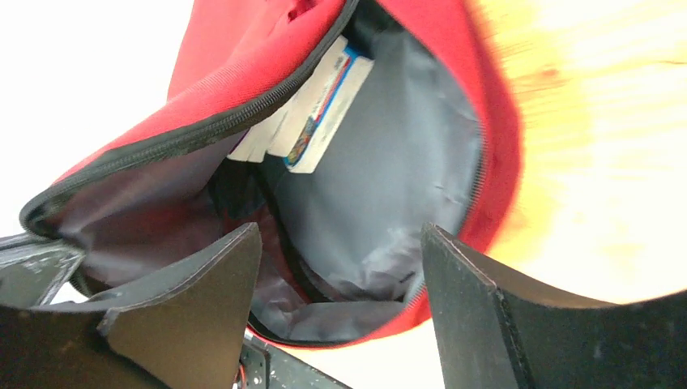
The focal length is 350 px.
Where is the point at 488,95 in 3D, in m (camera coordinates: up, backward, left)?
(0.063, -0.225, -0.097)

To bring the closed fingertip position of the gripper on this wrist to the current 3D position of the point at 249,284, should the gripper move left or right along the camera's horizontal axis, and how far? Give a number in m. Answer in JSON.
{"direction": "left", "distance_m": 0.029}

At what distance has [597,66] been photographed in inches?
7.69

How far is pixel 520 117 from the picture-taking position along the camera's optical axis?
227 mm

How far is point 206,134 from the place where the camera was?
16.6 centimetres

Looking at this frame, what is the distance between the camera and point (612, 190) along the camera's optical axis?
7.45 inches

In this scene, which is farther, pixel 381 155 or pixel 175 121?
pixel 381 155

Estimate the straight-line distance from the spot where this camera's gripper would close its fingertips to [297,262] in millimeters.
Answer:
214

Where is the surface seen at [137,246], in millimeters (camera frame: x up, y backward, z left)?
(-34, -216, 127)

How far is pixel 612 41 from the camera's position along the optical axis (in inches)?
7.50

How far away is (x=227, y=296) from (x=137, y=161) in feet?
0.294

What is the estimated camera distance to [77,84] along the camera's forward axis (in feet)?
2.145

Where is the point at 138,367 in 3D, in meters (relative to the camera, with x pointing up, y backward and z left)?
(-0.032, -0.064, 0.037)

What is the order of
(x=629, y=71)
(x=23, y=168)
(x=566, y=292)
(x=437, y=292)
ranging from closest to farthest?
(x=566, y=292) < (x=437, y=292) < (x=629, y=71) < (x=23, y=168)

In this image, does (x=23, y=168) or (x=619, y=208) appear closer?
(x=619, y=208)

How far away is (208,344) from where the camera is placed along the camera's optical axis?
0.095 metres

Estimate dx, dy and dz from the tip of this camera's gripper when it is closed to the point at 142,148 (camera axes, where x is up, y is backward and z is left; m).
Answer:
(0.038, -0.008, 0.084)

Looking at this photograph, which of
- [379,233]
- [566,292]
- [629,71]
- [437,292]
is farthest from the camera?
[379,233]

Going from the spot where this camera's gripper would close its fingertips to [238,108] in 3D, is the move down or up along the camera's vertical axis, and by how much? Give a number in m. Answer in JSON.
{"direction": "up", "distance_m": 0.059}

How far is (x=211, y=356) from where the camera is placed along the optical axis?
0.318 feet

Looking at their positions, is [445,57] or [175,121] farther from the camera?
[445,57]

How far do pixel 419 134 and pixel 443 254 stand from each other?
175mm

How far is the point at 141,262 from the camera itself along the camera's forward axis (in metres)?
0.217

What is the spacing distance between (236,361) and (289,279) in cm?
22.4

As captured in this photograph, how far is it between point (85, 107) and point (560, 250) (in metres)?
0.795

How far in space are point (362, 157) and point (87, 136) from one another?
615 mm

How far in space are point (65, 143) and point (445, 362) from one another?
2.529 feet
